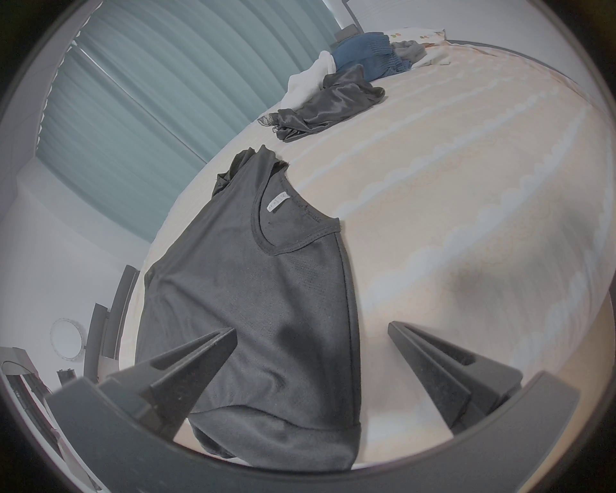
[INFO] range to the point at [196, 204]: 0.512 m.
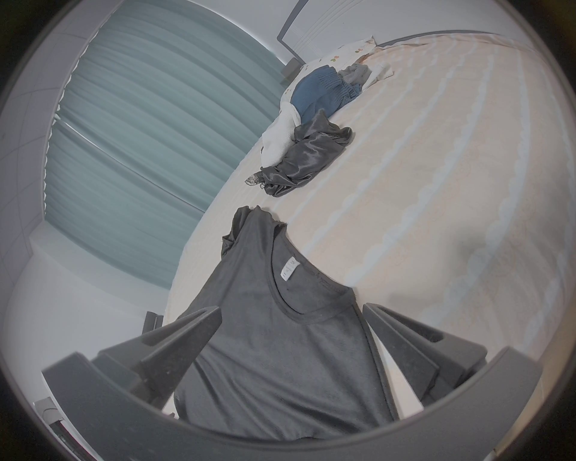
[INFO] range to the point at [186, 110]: 1.022 m.
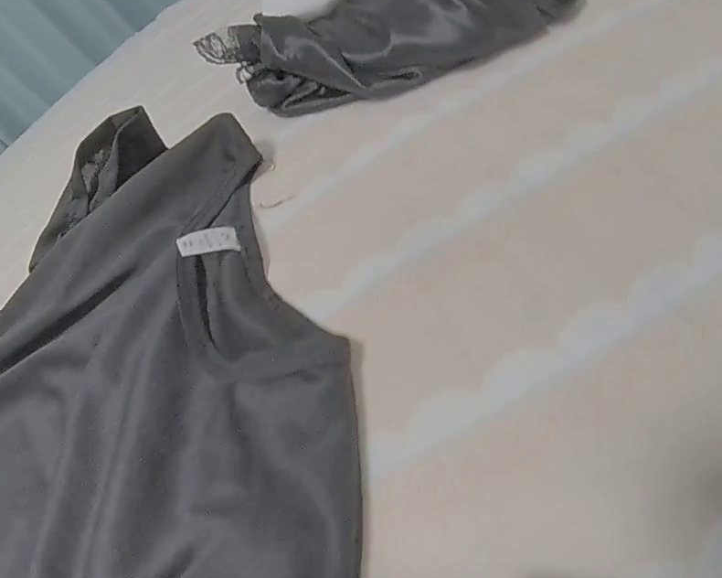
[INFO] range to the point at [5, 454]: 0.229 m.
